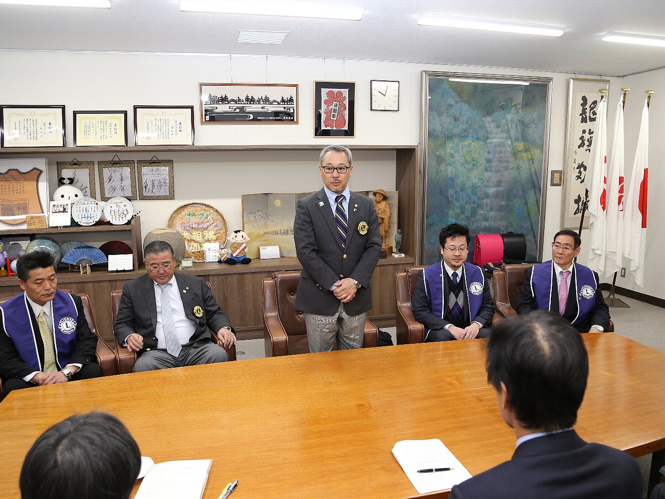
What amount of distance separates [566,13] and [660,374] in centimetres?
264

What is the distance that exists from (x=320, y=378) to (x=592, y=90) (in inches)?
207

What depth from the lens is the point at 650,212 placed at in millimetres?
5596

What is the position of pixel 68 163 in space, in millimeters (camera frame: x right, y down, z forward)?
(-2475, -807, 4476)

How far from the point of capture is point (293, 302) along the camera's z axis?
3297 mm

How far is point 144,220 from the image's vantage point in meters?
4.71

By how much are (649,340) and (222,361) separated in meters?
3.96

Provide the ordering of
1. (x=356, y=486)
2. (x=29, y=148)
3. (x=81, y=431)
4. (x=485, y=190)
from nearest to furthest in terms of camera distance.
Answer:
(x=81, y=431) → (x=356, y=486) → (x=29, y=148) → (x=485, y=190)

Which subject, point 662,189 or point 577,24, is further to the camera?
point 662,189

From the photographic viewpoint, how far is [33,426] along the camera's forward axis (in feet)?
5.48

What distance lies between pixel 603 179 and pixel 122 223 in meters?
5.06

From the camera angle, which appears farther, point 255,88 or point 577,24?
point 255,88

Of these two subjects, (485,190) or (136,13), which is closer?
(136,13)

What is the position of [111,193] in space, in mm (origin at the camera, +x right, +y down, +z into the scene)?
(-2120, -539, 4589)

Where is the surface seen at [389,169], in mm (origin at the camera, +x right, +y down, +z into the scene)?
(621, -860, 5161)

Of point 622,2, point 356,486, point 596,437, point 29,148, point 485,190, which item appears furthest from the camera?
point 485,190

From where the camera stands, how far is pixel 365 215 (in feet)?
9.57

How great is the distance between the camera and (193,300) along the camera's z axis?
2949 millimetres

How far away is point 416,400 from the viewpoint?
187 cm

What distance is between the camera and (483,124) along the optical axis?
5.24m

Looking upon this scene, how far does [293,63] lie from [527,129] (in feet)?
8.88

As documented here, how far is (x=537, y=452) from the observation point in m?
0.93

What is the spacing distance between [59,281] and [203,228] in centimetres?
135
